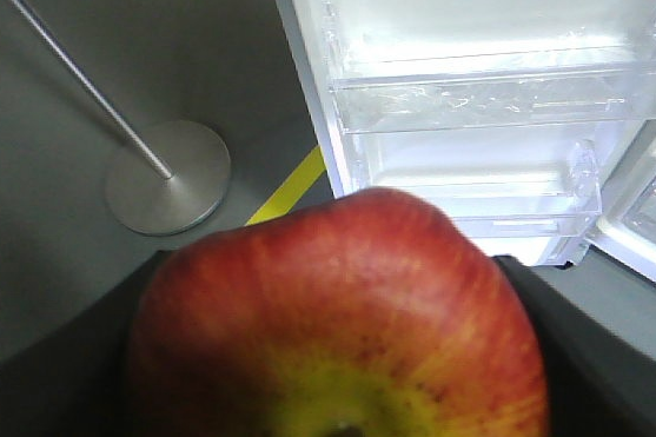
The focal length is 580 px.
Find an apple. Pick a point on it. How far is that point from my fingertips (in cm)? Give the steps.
Where the fingertips would meet: pixel (341, 292), depth: about 12.0 cm
Apple: pixel (340, 339), depth: about 8.1 cm
Forward = object depth - fingertip depth = 8.1 - 12.0 = -3.9 cm
Right of the fingertips: about 0.0 cm
Down from the fingertips: about -0.3 cm
Distance = sqrt(forward^2 + right^2 + down^2) = sqrt((-3.9)^2 + 0.0^2 + (-0.3)^2) = 3.9 cm
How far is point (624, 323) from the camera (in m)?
1.018
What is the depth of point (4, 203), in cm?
130.1
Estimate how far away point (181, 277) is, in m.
0.086
